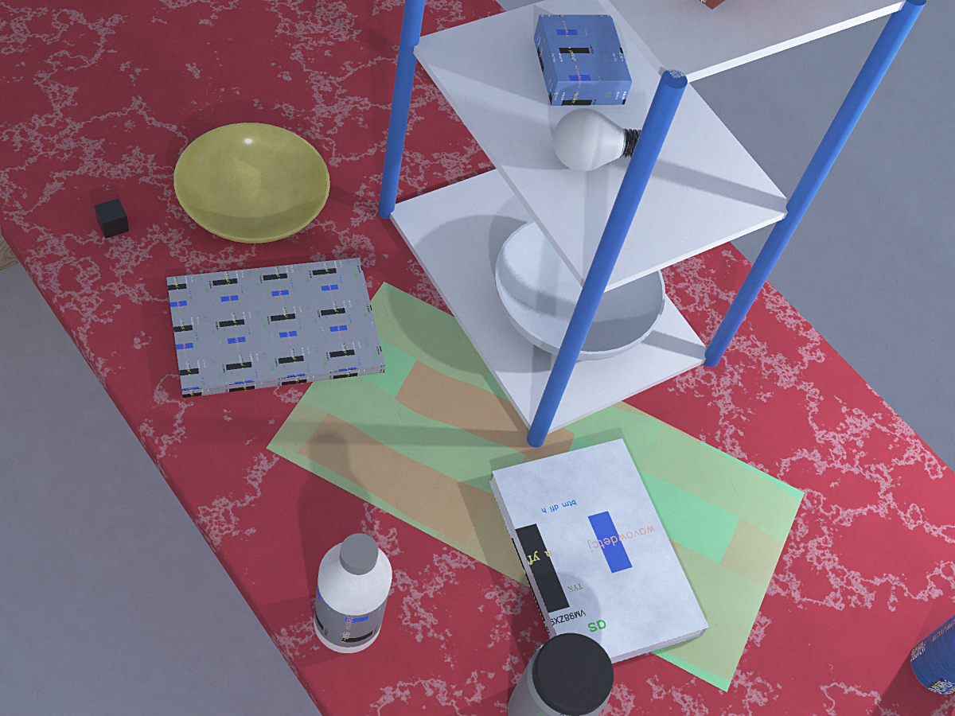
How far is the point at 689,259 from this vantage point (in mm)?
1394

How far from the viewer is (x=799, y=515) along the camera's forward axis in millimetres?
1236

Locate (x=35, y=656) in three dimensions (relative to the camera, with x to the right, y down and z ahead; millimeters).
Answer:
(-694, 469, 1964)

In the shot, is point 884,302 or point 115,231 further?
point 884,302

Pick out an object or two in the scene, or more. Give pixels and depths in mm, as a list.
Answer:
- box [582,60]: 1132 mm
- book [597,551]: 1158 mm

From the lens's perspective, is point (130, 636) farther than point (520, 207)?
Yes

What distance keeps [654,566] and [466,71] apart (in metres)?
0.488

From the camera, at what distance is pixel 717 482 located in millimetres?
1242

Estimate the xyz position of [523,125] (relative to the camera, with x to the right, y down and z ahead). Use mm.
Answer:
(41, -208, 1119)

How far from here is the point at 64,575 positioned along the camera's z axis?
2.041 m

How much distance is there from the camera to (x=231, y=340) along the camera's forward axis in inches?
48.52

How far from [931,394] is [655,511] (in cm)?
151.3

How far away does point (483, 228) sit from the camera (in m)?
1.362

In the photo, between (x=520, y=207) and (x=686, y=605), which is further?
(x=520, y=207)

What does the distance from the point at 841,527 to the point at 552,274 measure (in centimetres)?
39.2

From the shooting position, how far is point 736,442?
1.272 meters

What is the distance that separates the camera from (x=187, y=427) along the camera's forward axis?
1188mm
